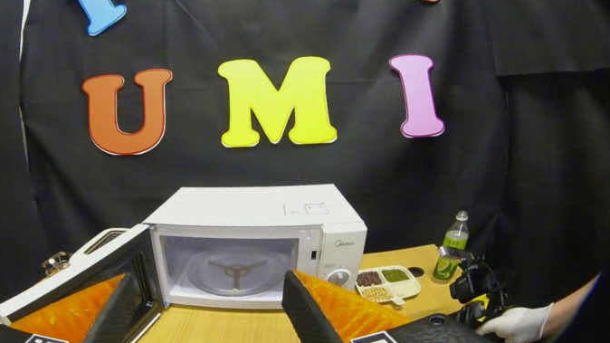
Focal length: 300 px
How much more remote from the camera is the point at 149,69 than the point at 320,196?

110 mm

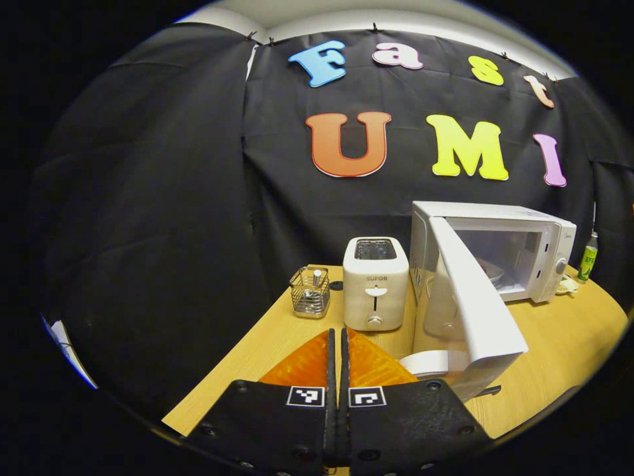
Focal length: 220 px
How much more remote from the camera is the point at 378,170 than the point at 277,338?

300 mm

